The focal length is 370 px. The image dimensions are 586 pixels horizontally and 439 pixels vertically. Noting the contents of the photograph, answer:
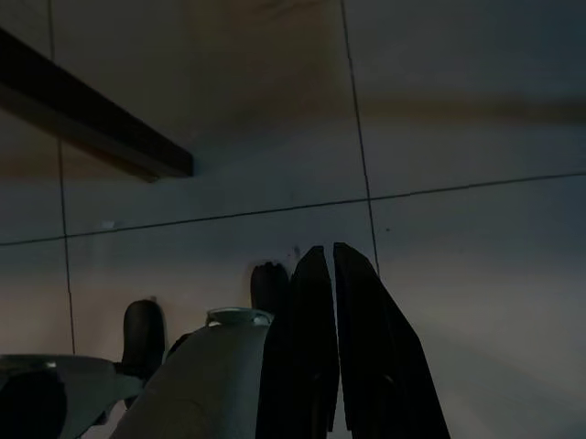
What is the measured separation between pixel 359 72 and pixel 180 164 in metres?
0.365

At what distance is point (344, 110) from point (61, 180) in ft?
1.820

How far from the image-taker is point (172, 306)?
66.8 centimetres

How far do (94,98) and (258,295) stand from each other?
39.2cm

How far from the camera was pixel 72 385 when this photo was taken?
42.3cm

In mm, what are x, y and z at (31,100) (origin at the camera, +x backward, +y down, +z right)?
(-324, -100, -230)

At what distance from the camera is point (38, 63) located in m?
0.323

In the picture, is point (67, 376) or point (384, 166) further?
point (384, 166)

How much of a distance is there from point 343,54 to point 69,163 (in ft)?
1.846

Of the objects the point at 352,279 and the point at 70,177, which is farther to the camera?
the point at 70,177

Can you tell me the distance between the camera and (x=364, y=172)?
2.179 ft

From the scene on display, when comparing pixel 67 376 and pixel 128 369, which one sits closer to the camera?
pixel 67 376

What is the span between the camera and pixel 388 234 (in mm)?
651

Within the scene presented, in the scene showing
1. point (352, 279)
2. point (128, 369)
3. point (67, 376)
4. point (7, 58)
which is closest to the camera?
point (352, 279)

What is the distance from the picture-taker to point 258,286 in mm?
642

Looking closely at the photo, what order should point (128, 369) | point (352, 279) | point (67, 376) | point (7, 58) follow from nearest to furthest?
point (352, 279) < point (7, 58) < point (67, 376) < point (128, 369)

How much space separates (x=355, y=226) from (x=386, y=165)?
0.122 meters

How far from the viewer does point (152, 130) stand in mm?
531

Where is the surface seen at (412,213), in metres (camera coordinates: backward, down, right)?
(-0.652, 0.000, 0.210)

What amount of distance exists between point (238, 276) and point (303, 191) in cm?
19.3

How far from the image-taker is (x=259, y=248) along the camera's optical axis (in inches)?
26.20

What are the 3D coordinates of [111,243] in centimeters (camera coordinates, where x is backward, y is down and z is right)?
(-68.6, 5.6, -34.0)

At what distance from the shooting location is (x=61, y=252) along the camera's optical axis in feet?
2.273
